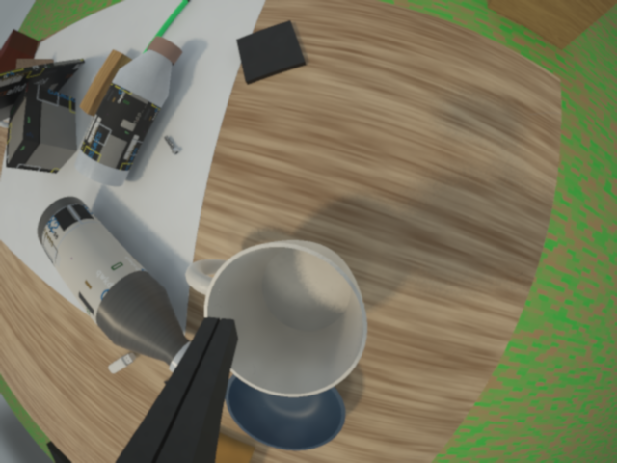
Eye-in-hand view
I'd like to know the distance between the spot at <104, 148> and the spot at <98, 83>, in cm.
11.0
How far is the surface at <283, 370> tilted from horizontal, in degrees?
87
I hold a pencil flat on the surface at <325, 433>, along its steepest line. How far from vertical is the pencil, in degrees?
26
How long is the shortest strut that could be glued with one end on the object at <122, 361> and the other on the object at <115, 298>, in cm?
4.7
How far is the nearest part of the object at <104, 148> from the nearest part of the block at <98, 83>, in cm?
4.5
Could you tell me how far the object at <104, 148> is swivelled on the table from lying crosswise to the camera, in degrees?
59
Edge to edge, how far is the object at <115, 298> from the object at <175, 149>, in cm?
8.8
